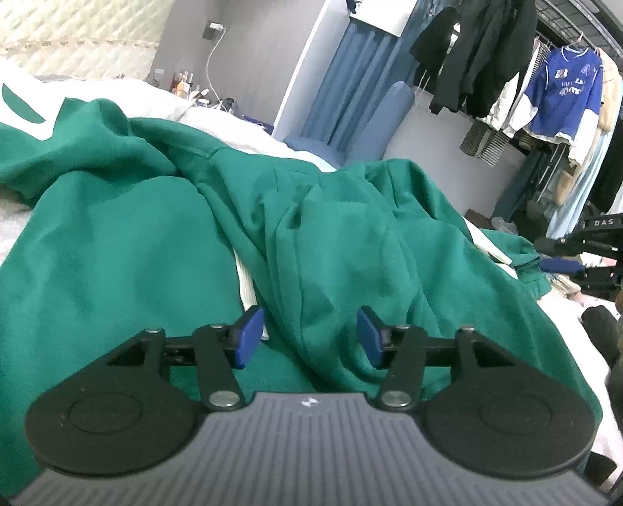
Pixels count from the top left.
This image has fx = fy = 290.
Answer this for the image: pixel (295, 400) closer to the camera than pixel (416, 85)? Answer yes or no.

yes

Answer this for the image: pixel (250, 271) closer to the camera than pixel (317, 113)? Answer yes or no.

yes

Answer this for the image: pixel (457, 108) closer to the camera than pixel (505, 138)? Answer yes or no.

yes

Estimate the distance from the camera to pixel (263, 34). No need to be exact.

103cm

how far between pixel (416, 85) and pixel (505, 138)
No need to be exact.

69cm

Between pixel (295, 400) and pixel (317, 113), how far is it? No need to be exact.

212cm

